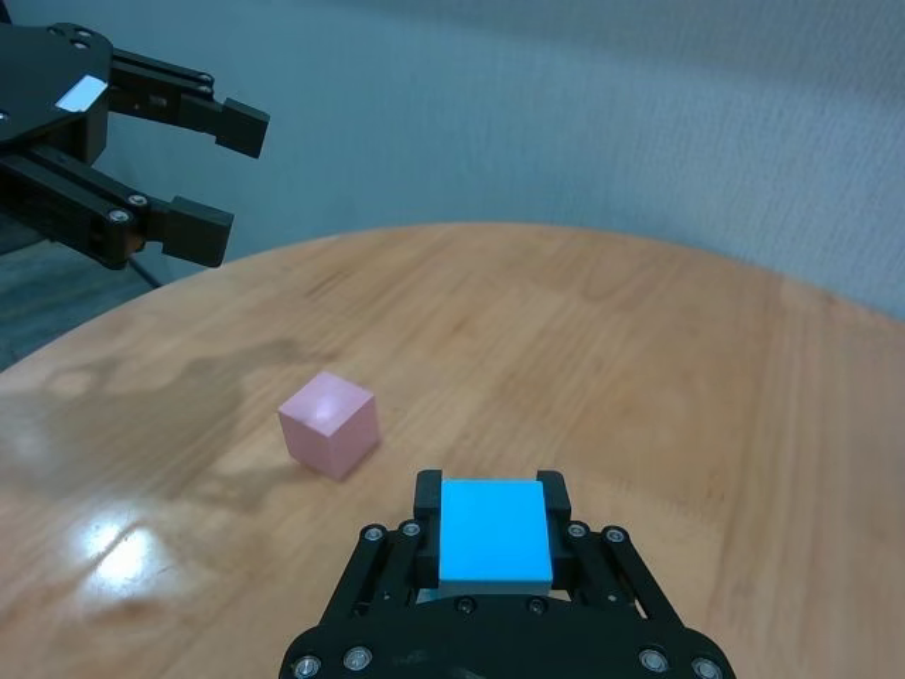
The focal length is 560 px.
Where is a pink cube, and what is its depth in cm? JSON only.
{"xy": [328, 423], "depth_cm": 23.3}
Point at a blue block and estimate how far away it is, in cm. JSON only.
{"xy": [495, 543], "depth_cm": 14.0}
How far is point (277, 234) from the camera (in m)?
0.948
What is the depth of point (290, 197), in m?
0.856
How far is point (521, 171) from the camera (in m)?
0.524
